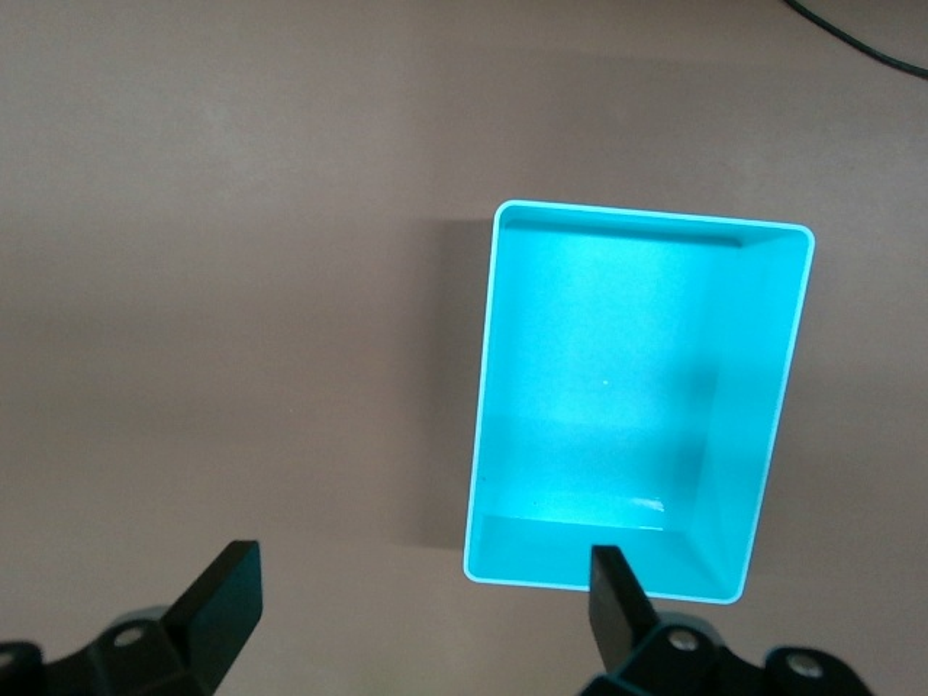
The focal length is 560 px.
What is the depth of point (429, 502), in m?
0.575
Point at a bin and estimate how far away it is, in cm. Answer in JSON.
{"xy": [500, 364], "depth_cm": 54.2}
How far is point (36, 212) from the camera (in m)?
0.528
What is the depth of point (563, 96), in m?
0.490
